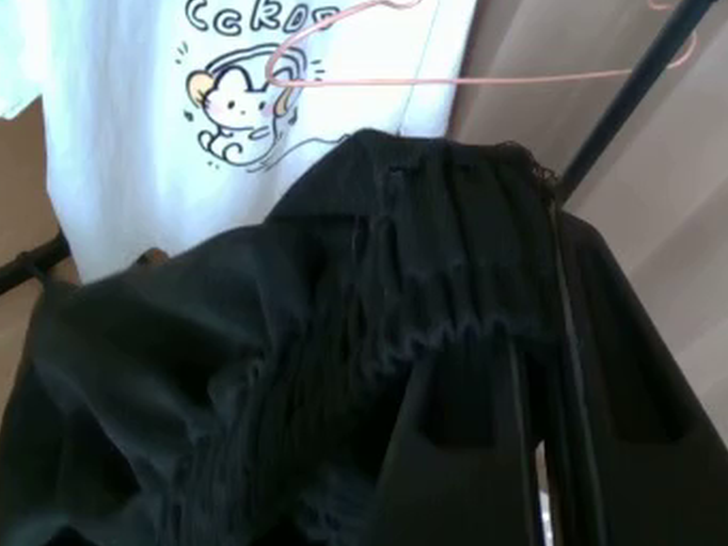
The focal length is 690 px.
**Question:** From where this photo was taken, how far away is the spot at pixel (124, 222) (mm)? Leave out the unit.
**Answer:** 986

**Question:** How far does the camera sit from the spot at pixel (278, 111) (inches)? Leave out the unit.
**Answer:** 33.4

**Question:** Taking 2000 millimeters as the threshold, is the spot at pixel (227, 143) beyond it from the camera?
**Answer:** Nope.

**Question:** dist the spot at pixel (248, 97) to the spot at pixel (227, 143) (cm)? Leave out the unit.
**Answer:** 7.7

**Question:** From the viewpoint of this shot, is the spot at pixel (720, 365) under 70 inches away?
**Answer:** Yep.

